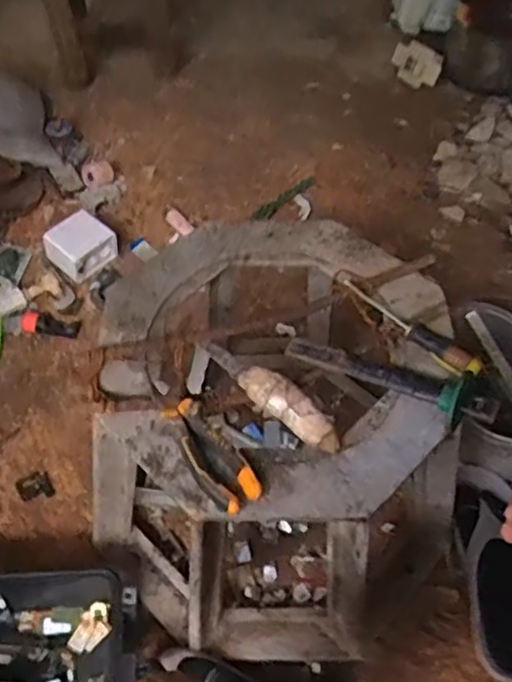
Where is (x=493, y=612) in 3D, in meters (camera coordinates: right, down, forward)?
(0.315, 0.360, 0.890)

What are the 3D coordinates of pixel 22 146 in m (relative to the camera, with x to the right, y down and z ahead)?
(-0.512, -0.428, 1.414)

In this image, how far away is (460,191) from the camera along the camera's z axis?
144.1 cm

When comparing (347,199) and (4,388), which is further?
(347,199)

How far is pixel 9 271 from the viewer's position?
4.011 feet

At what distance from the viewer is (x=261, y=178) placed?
1.47 metres

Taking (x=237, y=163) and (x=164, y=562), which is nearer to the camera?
(x=164, y=562)

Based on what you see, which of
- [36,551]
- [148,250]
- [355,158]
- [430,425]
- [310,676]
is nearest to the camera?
[430,425]

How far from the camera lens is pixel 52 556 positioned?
0.95m

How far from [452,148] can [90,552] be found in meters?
1.19

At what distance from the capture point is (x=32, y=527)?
0.96 meters

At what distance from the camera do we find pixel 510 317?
1.00m

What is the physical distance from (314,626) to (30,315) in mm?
718

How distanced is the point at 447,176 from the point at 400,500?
0.82 m

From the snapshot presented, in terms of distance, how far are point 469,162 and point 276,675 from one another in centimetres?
115.9

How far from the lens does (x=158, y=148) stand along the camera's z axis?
4.966ft

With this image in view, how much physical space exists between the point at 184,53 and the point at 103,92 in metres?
0.24

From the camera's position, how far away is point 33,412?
3.545ft

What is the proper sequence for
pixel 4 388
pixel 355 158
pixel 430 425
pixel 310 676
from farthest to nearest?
pixel 355 158, pixel 4 388, pixel 310 676, pixel 430 425

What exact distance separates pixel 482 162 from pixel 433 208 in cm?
22.5

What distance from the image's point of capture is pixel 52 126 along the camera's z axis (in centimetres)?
153.9

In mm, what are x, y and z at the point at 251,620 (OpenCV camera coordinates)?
(-7, 366, 868)

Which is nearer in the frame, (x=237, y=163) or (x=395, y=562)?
(x=395, y=562)
